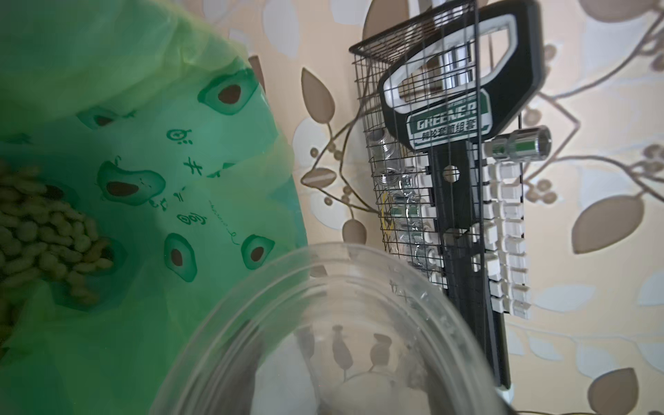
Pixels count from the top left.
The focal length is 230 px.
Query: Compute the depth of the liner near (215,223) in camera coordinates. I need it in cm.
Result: 24.7
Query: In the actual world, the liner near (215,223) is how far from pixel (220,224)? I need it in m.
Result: 0.007
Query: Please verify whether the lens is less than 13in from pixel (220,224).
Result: yes
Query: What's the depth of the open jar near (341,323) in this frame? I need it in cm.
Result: 10.5
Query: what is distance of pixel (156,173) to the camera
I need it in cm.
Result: 24.1
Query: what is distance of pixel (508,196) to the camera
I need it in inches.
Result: 7.0
